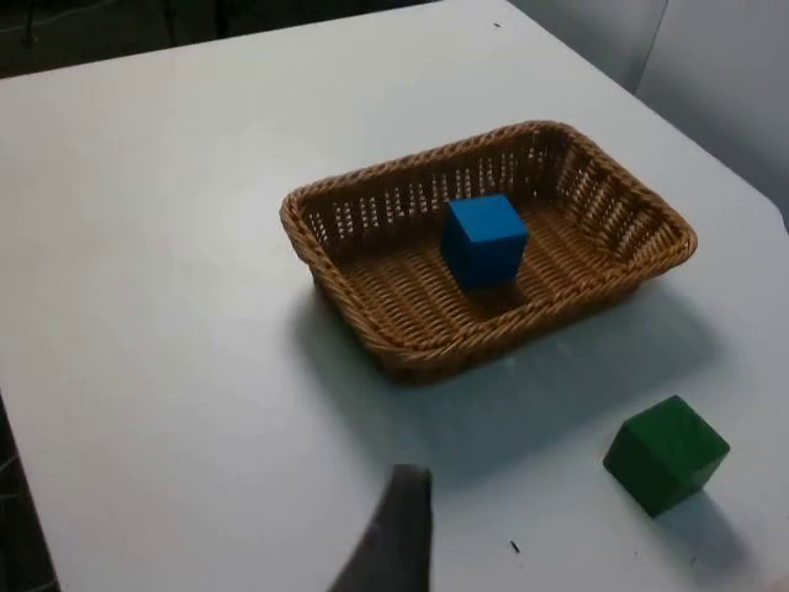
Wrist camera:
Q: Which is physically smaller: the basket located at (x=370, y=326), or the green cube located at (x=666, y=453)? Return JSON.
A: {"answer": "green cube"}
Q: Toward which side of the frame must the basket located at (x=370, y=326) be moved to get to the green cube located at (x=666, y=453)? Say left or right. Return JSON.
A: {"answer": "right"}
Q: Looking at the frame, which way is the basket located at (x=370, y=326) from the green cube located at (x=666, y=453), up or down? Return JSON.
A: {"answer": "up"}
